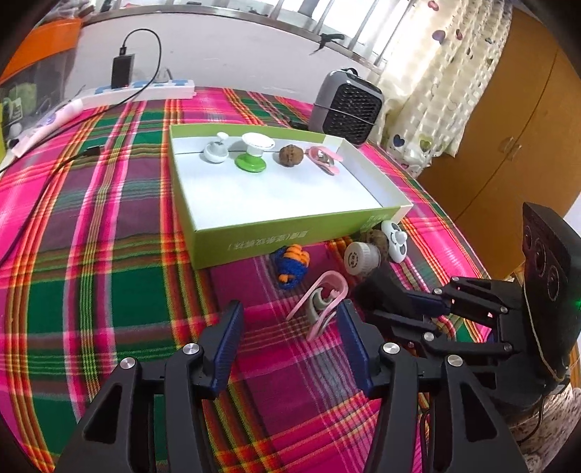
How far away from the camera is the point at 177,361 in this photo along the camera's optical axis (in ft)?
0.212

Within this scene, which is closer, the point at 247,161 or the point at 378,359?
the point at 378,359

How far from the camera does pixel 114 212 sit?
0.134m

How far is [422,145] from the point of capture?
0.751 metres

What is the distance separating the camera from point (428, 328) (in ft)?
0.382

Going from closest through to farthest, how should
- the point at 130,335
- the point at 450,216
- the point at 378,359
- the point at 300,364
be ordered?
the point at 378,359 → the point at 130,335 → the point at 300,364 → the point at 450,216

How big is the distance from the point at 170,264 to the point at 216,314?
44mm

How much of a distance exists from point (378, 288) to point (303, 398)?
8.6 cm

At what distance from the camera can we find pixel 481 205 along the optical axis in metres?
0.760

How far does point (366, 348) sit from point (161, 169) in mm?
216

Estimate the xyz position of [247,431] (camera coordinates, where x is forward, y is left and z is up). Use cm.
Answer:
(8.0, 2.2, -9.8)

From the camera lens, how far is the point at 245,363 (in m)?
0.106

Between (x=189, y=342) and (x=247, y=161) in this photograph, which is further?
(x=247, y=161)

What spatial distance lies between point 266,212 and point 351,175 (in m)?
0.169

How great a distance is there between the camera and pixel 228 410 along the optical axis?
0.280 feet

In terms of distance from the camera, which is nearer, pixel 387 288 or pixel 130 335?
pixel 130 335

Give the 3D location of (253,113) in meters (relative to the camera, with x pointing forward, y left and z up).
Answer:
(0.358, 0.066, 0.221)

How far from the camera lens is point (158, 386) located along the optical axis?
58 millimetres

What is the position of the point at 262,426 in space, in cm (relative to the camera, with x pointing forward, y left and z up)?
(8.4, 1.4, -9.7)

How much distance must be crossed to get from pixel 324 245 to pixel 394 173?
31.6 cm

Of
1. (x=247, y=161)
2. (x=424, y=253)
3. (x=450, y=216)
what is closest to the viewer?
(x=247, y=161)

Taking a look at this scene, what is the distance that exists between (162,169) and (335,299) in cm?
18.9

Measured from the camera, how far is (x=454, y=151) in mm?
821
